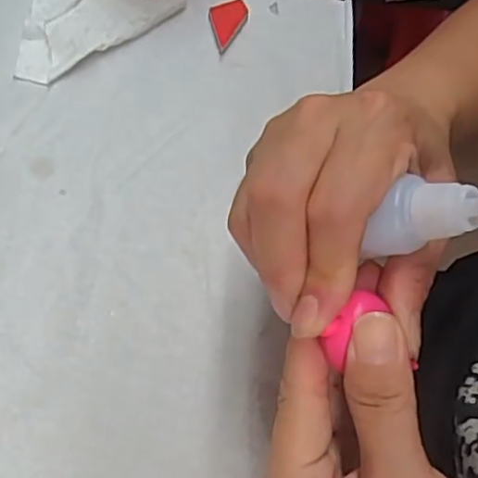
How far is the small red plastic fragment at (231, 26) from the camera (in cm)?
37.2
